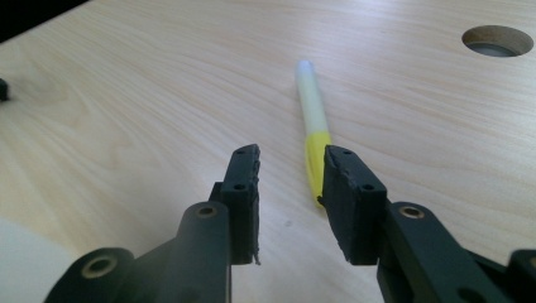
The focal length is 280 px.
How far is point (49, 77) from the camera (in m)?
0.32
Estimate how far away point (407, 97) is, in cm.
20.7
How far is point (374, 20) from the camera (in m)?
0.28
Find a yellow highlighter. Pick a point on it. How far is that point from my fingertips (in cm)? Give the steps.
Where the fingertips would meet: pixel (289, 167), depth ≈ 11.2 cm
Yellow highlighter: pixel (317, 139), depth ≈ 17.5 cm
Ahead = object depth − fingertip depth = 17.5 − 11.2 = 6.3 cm
Right of the fingertips ≈ 2.3 cm
Down from the fingertips ≈ -1.4 cm
Total distance = √(ahead² + right² + down²) = √(6.3² + 2.3² + (-1.4)²) = 6.9 cm
